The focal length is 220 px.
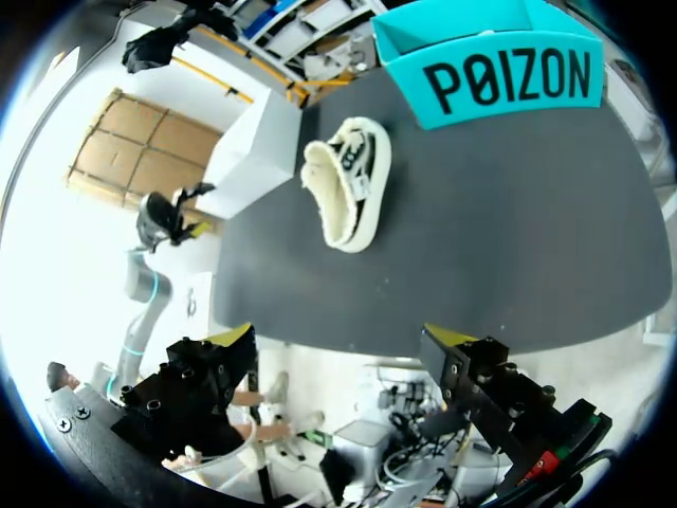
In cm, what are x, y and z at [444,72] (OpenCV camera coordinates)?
(14.6, -24.6, 21.1)

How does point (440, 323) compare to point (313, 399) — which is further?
point (313, 399)

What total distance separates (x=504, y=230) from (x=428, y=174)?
14.7cm

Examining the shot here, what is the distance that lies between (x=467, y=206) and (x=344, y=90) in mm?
503

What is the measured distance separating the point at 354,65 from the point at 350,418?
2466 millimetres

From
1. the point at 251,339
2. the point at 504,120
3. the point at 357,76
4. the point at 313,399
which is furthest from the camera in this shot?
the point at 357,76

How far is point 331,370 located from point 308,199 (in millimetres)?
1075

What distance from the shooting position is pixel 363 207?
13.32 inches

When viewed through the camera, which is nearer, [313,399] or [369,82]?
[369,82]

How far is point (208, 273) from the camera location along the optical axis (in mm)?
1137

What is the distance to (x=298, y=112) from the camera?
0.624 meters

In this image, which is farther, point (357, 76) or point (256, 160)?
point (357, 76)

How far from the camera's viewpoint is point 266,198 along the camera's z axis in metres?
0.611

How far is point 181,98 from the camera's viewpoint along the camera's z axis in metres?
1.194

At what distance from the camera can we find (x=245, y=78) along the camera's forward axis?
1.544m

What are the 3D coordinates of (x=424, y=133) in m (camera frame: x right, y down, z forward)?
(0.152, -0.208, 0.340)

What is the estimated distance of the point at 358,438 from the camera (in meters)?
0.703

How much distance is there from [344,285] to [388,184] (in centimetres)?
18.6

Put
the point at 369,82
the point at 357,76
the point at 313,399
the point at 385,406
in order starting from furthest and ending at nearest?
the point at 357,76, the point at 313,399, the point at 385,406, the point at 369,82

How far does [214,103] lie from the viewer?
1.432 m

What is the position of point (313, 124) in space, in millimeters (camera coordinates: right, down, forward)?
(-73, -362, 569)

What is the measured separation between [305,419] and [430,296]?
1373mm

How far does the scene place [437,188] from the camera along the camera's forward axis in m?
0.308
